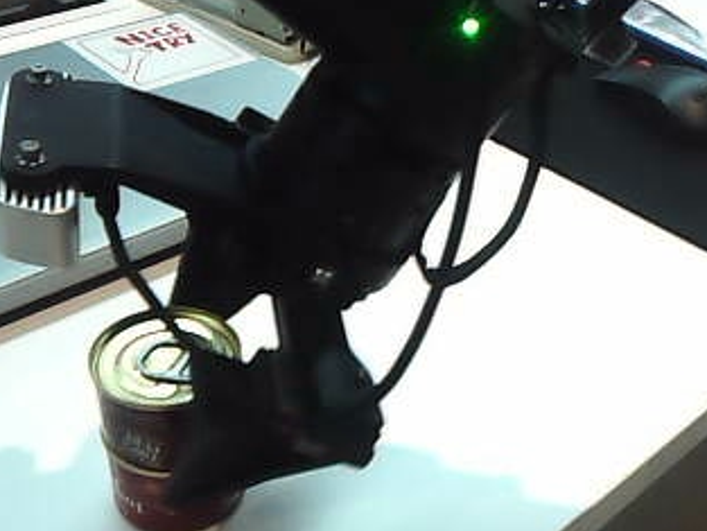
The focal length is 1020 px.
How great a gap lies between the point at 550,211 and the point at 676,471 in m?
1.063

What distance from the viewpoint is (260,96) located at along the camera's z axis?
0.663 meters

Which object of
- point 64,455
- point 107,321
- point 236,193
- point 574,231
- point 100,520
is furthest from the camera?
point 574,231

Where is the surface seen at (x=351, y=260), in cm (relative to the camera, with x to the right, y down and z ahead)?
(-0.1, -0.1, 32.5)

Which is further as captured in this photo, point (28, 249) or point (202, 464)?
point (202, 464)

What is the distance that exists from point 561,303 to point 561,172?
0.448 ft

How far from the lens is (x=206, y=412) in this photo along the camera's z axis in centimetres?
33.5

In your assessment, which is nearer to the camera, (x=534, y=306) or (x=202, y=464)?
(x=202, y=464)

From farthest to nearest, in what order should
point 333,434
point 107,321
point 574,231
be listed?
1. point 574,231
2. point 107,321
3. point 333,434

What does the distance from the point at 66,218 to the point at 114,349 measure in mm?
87

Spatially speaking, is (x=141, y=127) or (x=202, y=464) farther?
(x=202, y=464)

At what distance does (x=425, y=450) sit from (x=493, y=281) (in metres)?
0.135

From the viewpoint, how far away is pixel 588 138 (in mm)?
678

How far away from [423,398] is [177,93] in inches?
11.41

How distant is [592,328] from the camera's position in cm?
51.7

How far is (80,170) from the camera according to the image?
0.305 meters

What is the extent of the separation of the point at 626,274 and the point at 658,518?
101.3 cm

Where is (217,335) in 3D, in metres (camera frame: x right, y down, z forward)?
(-0.049, 0.025, 0.375)

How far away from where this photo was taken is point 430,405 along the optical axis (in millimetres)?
466

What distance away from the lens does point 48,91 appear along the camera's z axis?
1.042 ft

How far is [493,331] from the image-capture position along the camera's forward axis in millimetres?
513

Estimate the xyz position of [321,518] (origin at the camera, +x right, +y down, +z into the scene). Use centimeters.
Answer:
(-1.3, 10.2, 41.1)

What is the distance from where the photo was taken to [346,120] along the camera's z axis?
306mm
